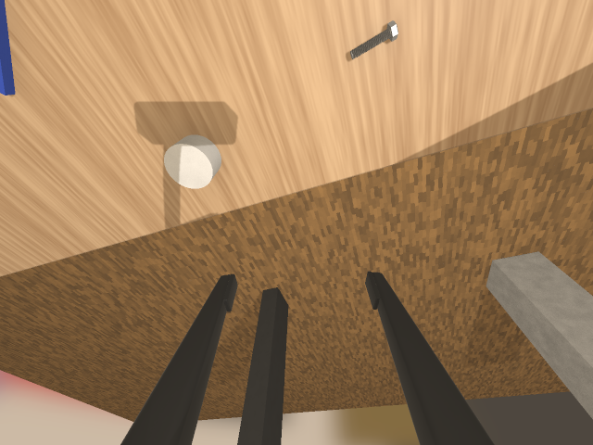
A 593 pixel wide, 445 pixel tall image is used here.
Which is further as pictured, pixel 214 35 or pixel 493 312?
pixel 493 312

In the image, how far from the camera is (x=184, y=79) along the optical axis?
6.89 inches

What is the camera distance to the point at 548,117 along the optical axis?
0.609ft

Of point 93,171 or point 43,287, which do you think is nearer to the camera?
point 93,171

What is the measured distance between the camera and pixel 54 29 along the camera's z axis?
0.159 metres

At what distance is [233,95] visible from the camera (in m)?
0.181

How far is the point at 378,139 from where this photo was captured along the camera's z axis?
199mm

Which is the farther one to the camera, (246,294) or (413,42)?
(246,294)

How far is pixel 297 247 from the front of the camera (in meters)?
1.521

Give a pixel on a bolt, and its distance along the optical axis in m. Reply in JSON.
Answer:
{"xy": [376, 40], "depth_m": 0.153}

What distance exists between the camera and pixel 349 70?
0.170 meters

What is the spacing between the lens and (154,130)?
0.198 meters

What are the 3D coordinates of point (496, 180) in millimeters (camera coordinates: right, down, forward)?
(1065, -225, 1205)

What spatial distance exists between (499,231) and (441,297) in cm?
68.1

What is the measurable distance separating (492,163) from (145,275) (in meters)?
2.336

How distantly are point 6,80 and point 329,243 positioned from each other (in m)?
1.411

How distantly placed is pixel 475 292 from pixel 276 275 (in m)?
1.556

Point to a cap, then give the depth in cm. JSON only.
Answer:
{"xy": [193, 161], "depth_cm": 18.7}

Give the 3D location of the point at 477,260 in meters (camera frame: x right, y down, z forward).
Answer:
(1.251, 0.266, 1.560)
